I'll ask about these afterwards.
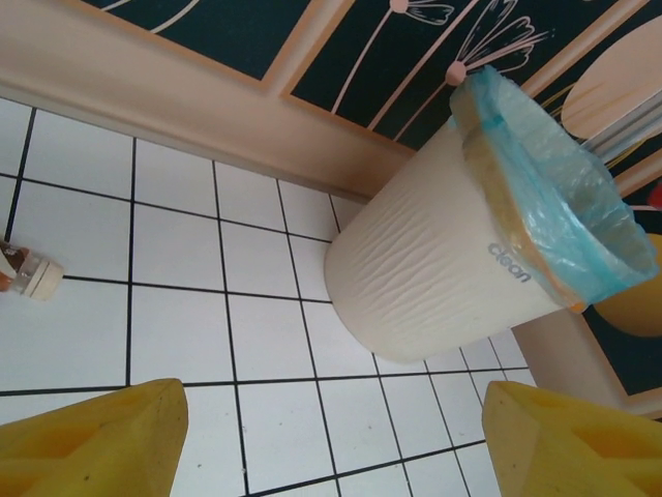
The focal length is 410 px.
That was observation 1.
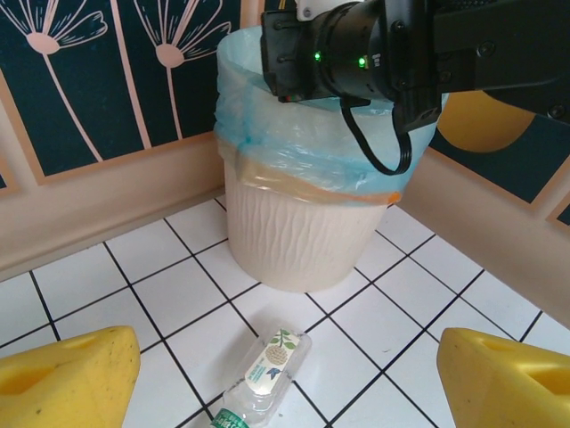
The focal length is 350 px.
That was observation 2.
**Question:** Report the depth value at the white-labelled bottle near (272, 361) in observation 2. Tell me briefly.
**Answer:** I'd say 38.0 cm.

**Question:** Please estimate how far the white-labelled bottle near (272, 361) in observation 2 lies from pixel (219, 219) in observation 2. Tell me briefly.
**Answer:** About 29.3 cm apart.

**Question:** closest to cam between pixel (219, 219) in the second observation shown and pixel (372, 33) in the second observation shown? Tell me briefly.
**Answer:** Pixel (372, 33) in the second observation shown is nearer.

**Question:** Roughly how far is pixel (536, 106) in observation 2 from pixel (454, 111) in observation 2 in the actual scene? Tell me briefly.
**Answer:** Roughly 52.9 cm in a straight line.

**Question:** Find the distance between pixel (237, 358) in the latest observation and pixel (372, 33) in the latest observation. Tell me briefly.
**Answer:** Straight line: 38.9 cm.

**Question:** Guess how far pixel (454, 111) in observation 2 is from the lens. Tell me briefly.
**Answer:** It's 62.1 cm away.

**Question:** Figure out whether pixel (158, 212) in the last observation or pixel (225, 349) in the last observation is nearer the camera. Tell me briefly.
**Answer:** Should be pixel (225, 349) in the last observation.

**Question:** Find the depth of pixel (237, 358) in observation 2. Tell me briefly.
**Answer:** The camera is 43.8 cm from pixel (237, 358) in observation 2.

